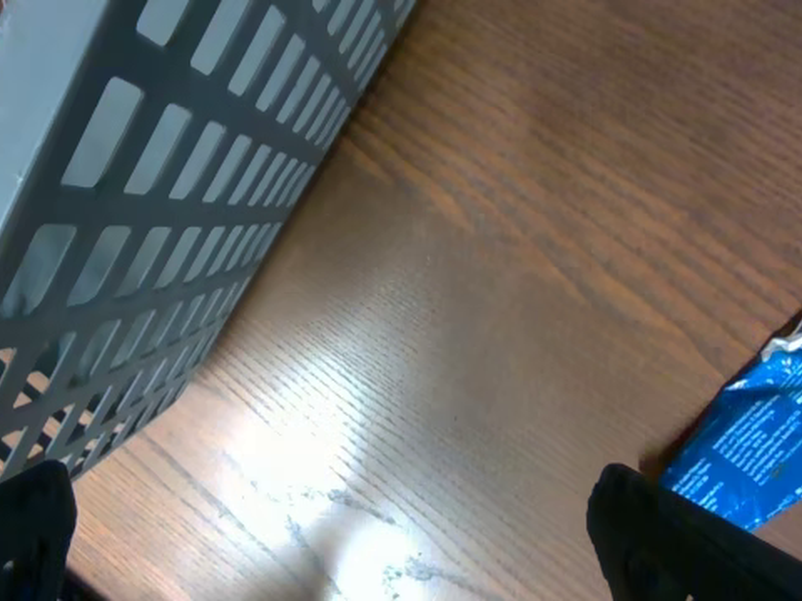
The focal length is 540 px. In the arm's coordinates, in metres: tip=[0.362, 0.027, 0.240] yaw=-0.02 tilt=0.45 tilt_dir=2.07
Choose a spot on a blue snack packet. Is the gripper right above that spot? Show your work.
Blue snack packet: pixel (776, 439)
Going straight down, the gripper lands at: (419, 327)
Error right in the picture ≈ 0.184 m
Error up in the picture ≈ -0.046 m
Picture right, in the arm's axes = (cos(yaw), sin(yaw)) = (cos(-0.02), sin(-0.02)) = (1.000, -0.020)
Picture up, in the arm's axes = (-sin(yaw), cos(yaw)) = (0.020, 1.000)
Move = error right × picture right + error up × picture up = 0.184 × (1.000, -0.020) + (-0.046) × (0.020, 1.000) = (0.183, -0.050) m
Target = tip + move = (0.362, 0.027) + (0.183, -0.050) = (0.545, -0.023) m
Distance to move = √(0.183² + (-0.050)²) = 0.190 m
Lined up (within 0.02 m)? 0.190 ≥ 0.02, so no
